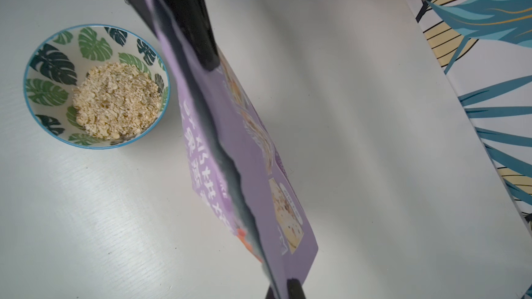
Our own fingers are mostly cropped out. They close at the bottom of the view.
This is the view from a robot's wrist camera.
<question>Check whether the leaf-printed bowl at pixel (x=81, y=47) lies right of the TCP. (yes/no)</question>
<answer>No.</answer>
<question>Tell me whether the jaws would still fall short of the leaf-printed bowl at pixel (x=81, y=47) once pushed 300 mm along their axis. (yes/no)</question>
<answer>No.</answer>
